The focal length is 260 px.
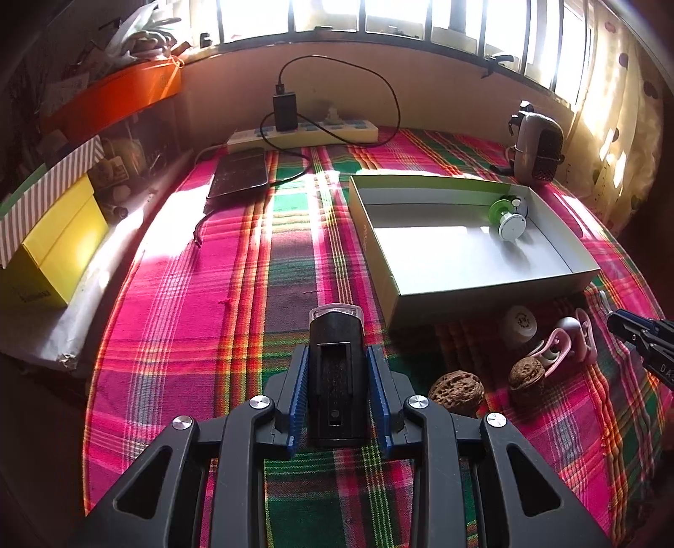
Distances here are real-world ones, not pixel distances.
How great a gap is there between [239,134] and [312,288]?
37.1 cm

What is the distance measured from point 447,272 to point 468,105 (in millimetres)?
525

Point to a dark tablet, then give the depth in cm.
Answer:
(240,172), 29.5 cm

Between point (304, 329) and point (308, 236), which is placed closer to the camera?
point (304, 329)

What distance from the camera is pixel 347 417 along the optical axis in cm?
9.3

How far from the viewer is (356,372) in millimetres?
103

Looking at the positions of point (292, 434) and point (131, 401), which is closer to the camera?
point (292, 434)

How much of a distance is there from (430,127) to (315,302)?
1.773ft

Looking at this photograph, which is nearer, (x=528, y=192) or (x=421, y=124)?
(x=528, y=192)

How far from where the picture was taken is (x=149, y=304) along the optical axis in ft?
0.58

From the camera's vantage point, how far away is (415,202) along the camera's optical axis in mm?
260

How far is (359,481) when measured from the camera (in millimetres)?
106

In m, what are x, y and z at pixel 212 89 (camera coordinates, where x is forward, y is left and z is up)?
(0.370, 0.253, 0.399)

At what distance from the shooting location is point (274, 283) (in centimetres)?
19.2

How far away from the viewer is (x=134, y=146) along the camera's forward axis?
0.903 ft

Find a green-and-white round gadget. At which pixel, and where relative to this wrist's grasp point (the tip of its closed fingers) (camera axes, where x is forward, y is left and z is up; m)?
(508, 218), offset (0.077, -0.168, 0.101)

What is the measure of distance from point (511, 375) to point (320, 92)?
551 mm

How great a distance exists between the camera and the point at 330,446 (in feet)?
0.29

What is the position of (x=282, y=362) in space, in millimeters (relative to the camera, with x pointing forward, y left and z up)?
(151, 33, -46)
